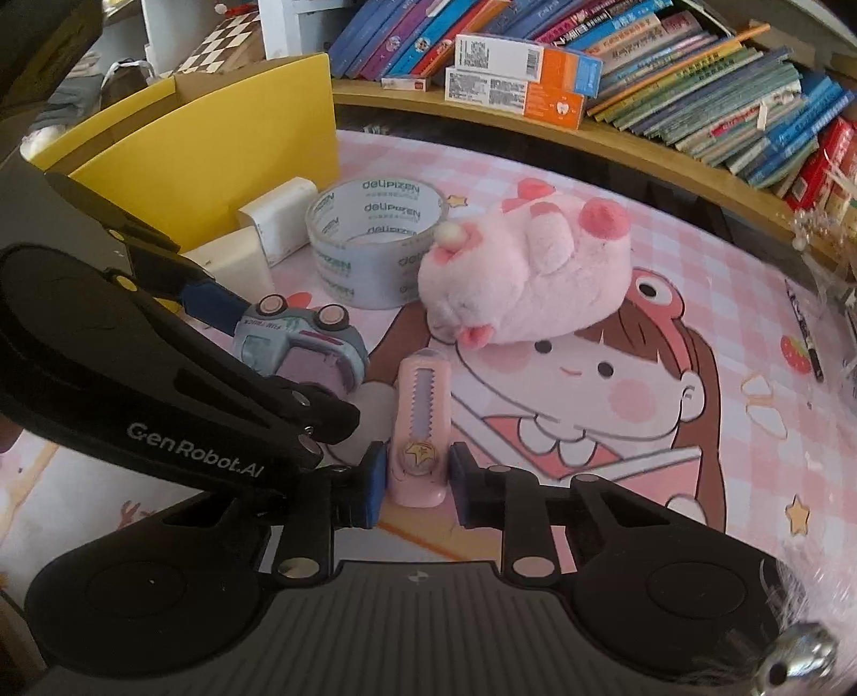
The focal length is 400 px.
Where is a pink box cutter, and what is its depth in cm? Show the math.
Pixel: (423, 429)
Edge pixels: (393, 426), (451, 430)
Size in the image = sqrt((451 - 393)**2 + (430 - 426)**2) = 58 px
True size ~ 2.3 cm
Distance = focal length * true size / size in the image = 400 * 2.3 / 58 = 15.9 cm
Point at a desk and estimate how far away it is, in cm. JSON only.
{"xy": [697, 332], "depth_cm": 21.5}
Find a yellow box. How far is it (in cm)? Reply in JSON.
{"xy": [215, 140], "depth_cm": 19.9}
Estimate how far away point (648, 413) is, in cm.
18.1
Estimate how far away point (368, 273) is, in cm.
20.5
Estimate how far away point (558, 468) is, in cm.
16.6
